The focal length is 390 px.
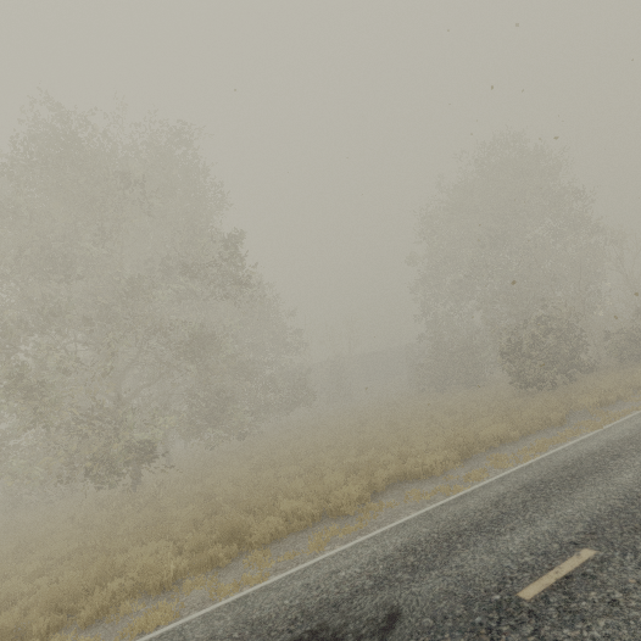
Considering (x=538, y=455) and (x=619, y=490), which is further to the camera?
(x=538, y=455)

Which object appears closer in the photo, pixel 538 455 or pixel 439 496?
pixel 439 496

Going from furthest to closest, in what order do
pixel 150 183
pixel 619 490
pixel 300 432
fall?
1. pixel 300 432
2. pixel 150 183
3. pixel 619 490

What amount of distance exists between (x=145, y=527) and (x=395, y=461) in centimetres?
867

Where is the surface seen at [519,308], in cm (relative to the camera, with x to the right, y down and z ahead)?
(1343, -75, 2647)

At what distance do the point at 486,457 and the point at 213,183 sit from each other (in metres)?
20.3

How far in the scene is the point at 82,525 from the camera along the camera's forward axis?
570 inches

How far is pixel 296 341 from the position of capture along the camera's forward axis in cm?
3313

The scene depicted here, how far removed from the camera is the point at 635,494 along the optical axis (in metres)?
7.00

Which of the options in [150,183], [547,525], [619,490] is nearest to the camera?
[547,525]

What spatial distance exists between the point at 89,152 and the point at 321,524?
53.2 ft

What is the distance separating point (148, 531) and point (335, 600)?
7518 millimetres

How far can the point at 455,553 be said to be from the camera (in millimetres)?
6391

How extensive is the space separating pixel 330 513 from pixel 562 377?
17.1 meters

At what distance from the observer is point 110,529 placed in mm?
12485

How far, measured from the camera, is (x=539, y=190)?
96.8 ft

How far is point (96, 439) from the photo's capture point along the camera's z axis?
1464cm

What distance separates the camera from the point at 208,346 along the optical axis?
65.2ft

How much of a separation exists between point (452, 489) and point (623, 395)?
1038 cm

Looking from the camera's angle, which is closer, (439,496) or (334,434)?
(439,496)

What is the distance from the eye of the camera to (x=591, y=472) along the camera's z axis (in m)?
8.49

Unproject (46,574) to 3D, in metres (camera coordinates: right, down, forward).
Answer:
(-7.14, 6.64, 10.08)

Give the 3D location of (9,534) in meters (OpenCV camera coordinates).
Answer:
(-12.55, 8.63, 15.54)
